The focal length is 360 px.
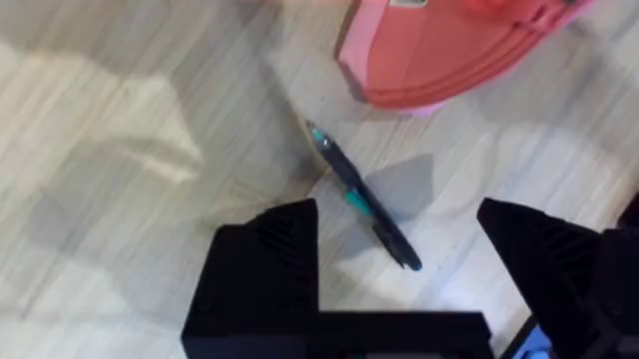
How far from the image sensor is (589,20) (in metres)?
0.298

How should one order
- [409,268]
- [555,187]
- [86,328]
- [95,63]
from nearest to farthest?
[95,63]
[86,328]
[409,268]
[555,187]

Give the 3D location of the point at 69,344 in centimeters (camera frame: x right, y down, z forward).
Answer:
(-13.5, 8.8, 19.8)

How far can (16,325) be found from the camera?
0.609 ft

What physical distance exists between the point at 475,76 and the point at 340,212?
12.2 cm

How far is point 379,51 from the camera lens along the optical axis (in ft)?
0.635

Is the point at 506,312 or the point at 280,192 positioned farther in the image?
the point at 506,312

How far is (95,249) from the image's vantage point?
19.2 cm

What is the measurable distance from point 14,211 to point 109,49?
90 mm

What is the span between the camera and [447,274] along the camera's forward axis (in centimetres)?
30.5

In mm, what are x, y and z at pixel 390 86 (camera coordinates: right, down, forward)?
(39, -51, 192)

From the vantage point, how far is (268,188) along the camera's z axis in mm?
222

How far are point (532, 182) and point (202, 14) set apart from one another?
29.3 cm

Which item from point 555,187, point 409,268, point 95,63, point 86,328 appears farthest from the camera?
point 555,187

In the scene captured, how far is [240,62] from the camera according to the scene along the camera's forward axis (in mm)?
199

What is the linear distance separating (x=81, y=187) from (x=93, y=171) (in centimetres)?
1.0

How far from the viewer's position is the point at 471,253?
0.310 meters

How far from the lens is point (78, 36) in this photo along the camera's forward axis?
0.169 meters

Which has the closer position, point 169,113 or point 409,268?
point 169,113

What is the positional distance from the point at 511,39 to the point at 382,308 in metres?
0.210

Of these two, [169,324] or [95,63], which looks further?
[169,324]

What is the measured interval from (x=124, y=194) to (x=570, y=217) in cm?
38.4

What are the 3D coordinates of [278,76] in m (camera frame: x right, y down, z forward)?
(-0.022, -0.061, 0.209)
